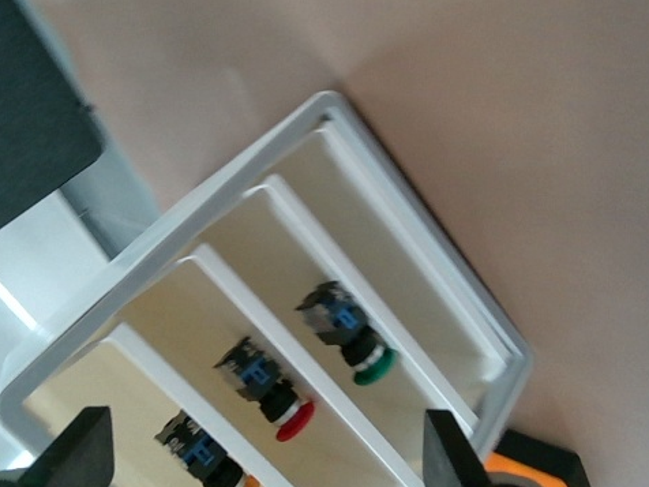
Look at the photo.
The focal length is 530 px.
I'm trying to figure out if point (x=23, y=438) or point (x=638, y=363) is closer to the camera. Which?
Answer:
Comparing point (x=23, y=438) with point (x=638, y=363), the nearer to the camera is point (x=23, y=438).
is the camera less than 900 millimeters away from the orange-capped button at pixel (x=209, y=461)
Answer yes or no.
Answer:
Yes
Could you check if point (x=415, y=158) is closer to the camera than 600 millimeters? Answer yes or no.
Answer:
Yes
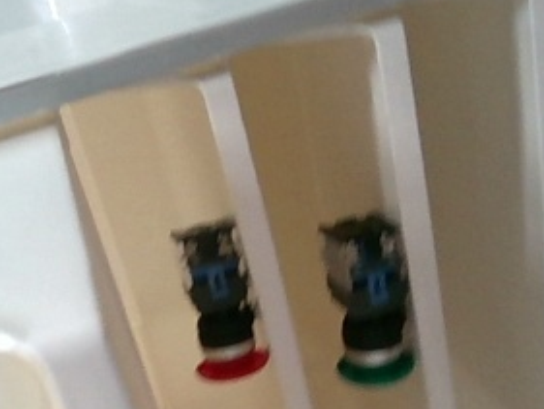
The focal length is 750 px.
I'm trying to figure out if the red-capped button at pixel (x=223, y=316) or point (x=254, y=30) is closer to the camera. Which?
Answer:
Comparing the red-capped button at pixel (x=223, y=316) with point (x=254, y=30), the nearer to the camera is point (x=254, y=30).
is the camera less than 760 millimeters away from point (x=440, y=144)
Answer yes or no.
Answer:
Yes
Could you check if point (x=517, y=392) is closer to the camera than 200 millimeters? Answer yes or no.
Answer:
No
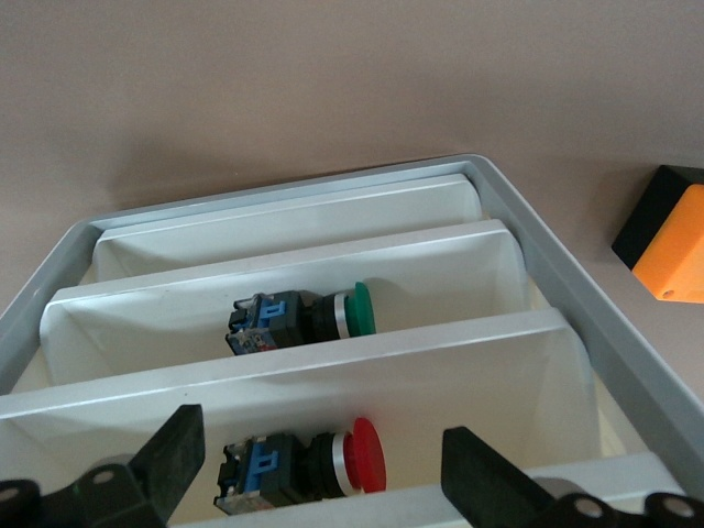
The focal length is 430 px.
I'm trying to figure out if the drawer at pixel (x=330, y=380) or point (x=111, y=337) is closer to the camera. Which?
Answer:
Comparing the drawer at pixel (x=330, y=380) with point (x=111, y=337), the nearer to the camera is the drawer at pixel (x=330, y=380).
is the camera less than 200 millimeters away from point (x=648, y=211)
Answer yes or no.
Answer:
No
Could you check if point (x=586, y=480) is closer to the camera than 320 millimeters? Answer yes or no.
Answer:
Yes
